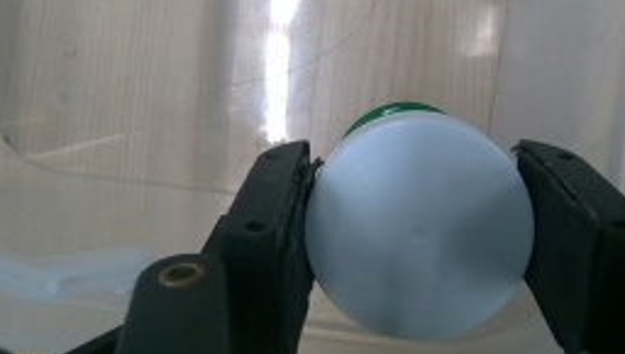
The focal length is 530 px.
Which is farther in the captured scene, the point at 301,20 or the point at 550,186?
the point at 301,20

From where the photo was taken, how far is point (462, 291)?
82mm

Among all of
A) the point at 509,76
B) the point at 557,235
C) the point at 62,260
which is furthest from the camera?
the point at 62,260

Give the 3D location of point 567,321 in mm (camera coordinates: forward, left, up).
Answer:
(75, -37, -21)

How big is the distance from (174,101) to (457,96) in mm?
98

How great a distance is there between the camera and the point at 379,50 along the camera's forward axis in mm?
178

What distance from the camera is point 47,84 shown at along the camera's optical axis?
191 millimetres

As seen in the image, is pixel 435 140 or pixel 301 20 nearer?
pixel 435 140

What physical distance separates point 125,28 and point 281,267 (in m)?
0.14

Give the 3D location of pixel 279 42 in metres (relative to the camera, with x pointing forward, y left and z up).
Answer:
(0.180, 0.011, 0.046)

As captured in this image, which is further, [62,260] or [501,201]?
[62,260]

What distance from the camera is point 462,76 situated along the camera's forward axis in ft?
0.58

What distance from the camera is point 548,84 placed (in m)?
0.17

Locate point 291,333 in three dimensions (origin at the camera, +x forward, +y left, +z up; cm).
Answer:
(7.9, 0.3, -2.3)

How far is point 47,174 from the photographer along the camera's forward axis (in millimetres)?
197

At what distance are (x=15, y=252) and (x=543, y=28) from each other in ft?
0.67

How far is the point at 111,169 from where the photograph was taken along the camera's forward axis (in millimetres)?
195

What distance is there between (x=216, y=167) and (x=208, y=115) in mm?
18

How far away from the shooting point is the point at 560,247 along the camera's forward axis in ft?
0.25

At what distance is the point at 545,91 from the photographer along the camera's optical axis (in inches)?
6.86

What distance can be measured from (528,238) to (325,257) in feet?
0.11

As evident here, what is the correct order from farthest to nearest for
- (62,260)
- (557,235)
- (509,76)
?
(62,260) > (509,76) > (557,235)
